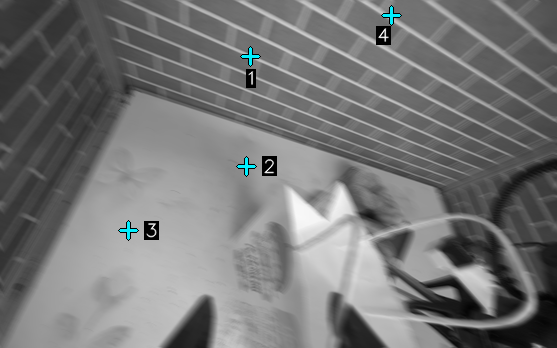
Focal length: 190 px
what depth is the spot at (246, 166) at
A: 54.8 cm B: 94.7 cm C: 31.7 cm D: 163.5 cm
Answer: A
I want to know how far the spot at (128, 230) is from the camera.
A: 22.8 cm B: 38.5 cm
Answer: B
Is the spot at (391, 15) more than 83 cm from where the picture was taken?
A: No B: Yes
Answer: A
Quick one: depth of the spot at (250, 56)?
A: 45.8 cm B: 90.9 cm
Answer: A
